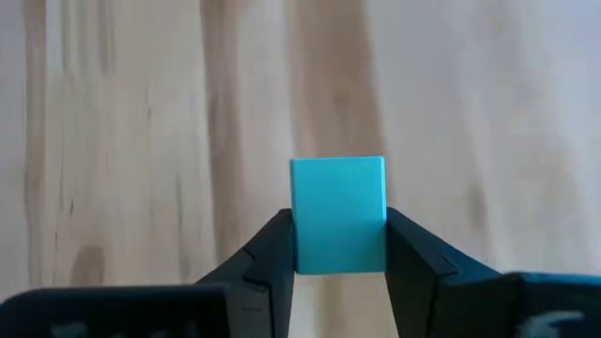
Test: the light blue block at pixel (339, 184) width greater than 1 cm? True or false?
true
